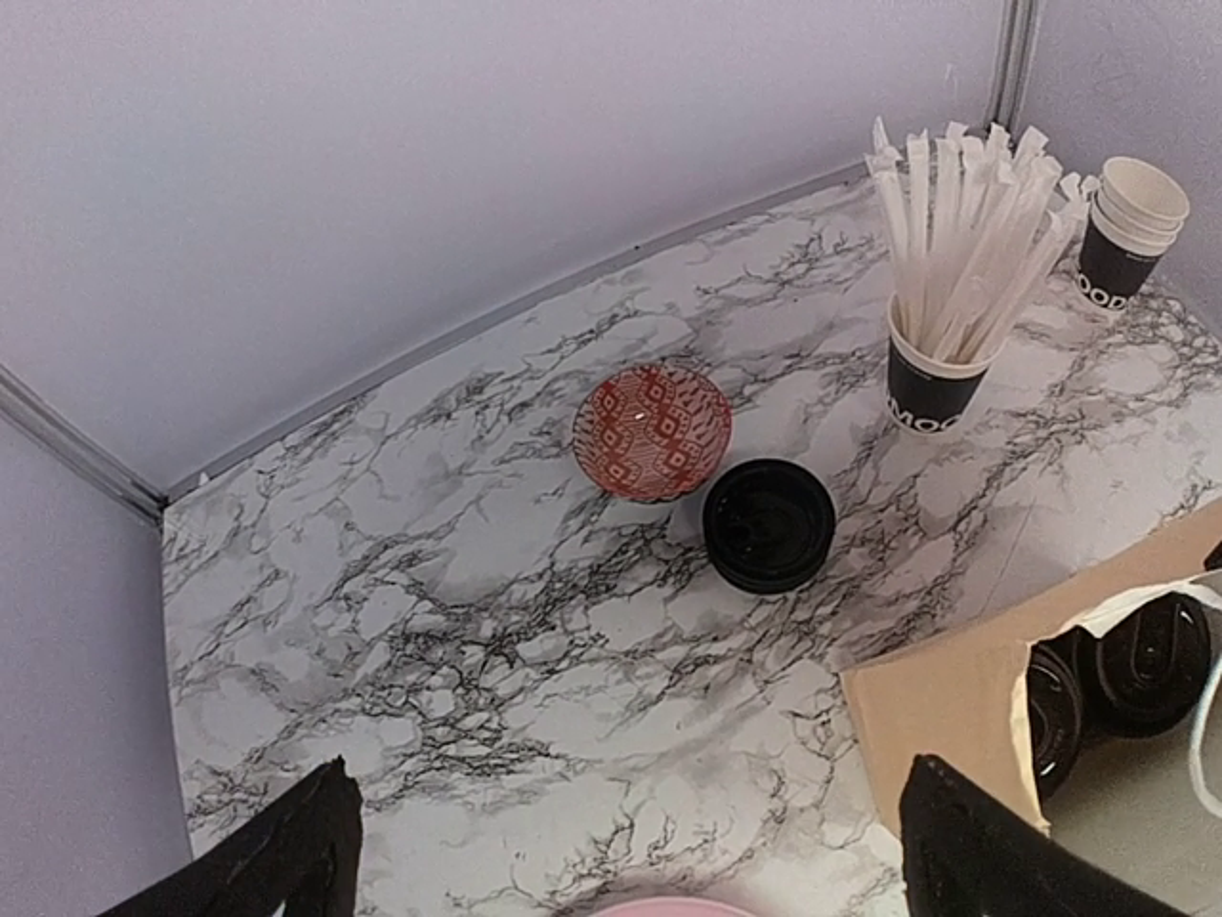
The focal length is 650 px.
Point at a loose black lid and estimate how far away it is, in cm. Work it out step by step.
Pixel: (768, 526)
Endpoints: (768, 459), (768, 595)
Span in the image = 595 - 459 = 136 px
Physical span ≈ 9.4 cm
Depth = focal length × physical span / span in the image = 650 × 9.4 / 136 = 44.9 cm
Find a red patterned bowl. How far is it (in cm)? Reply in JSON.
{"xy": [650, 432], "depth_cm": 52.0}
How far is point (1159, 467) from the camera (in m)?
0.418
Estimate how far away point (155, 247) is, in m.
0.443
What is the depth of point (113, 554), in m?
0.553
